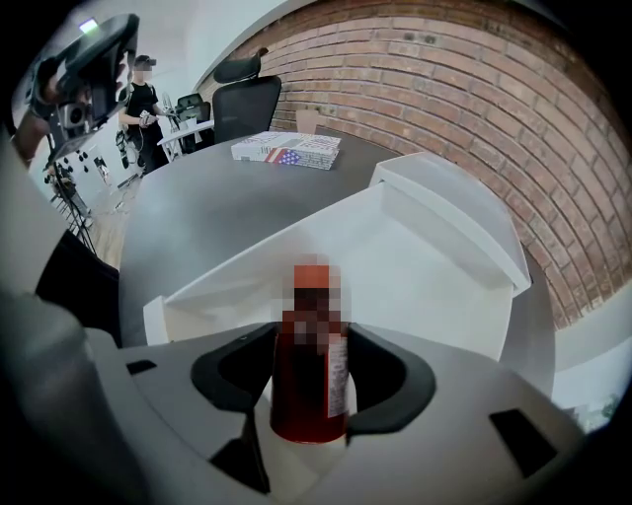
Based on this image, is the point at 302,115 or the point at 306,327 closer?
the point at 306,327

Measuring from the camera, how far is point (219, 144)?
45.5 centimetres

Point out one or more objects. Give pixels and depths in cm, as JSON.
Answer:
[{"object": "bottle", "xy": [309, 339], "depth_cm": 8.0}]

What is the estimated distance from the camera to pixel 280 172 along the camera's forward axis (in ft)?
0.964

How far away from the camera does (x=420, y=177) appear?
0.134 metres

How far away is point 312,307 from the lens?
0.087 meters

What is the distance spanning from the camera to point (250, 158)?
329mm

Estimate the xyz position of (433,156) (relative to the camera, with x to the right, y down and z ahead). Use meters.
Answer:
(0.241, -0.192, 0.225)

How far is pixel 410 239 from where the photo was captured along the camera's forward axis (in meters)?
0.159

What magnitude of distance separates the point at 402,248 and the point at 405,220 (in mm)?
32

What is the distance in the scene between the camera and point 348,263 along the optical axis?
0.150 m

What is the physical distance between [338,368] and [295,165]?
366mm

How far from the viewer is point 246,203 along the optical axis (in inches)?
8.78

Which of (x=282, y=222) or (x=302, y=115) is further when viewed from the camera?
(x=302, y=115)

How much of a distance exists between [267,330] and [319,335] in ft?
0.100

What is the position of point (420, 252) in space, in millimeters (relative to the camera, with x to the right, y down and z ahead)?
(122, 2, 151)

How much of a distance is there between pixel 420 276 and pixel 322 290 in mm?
115

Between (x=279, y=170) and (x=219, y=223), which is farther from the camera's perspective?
(x=279, y=170)
